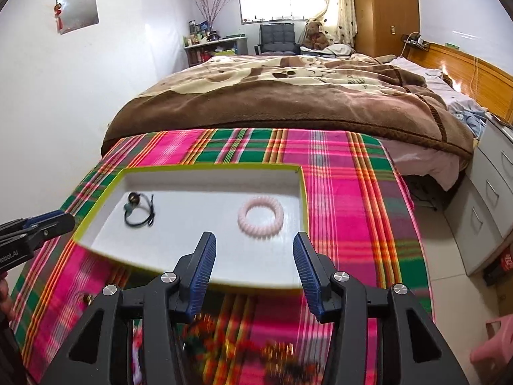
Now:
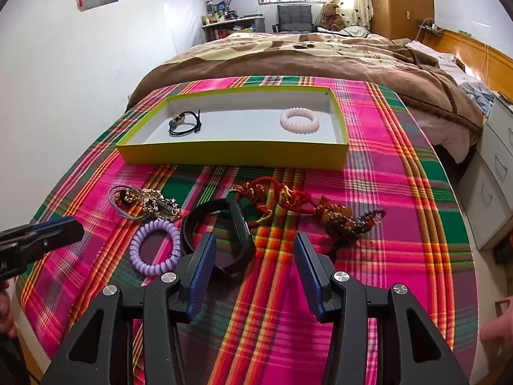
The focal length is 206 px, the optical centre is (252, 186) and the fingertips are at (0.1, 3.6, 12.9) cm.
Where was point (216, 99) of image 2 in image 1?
[173, 176]
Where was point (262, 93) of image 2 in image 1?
[221, 172]
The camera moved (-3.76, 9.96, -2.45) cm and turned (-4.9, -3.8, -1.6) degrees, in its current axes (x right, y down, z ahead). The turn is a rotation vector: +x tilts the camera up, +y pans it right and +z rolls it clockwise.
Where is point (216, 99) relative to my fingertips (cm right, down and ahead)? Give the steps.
In image 1: (173, 176)
Lens distortion: too large to triangulate
Estimated depth: about 31.2 cm
Right of the camera: about -5.9 cm
Down from the camera: about -14.2 cm
From the fingertips = (right, down, depth) - fingertips = (-5.9, -14.2, 31.2) - (0.1, 3.6, 12.9) = (-6.0, -17.8, 18.3) cm
If I closed now, would that point be between the fingertips? no
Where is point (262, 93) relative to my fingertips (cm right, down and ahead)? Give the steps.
In image 1: (221, 172)
Lens distortion: too large to triangulate
Estimated depth: about 29.3 cm
Right of the camera: about 1.5 cm
Down from the camera: about -14.1 cm
From the fingertips = (right, down, depth) - fingertips = (1.5, -14.1, 29.3) - (0.1, 3.6, 12.9) = (1.4, -17.7, 16.4) cm
If I closed now, would that point be between the fingertips? no
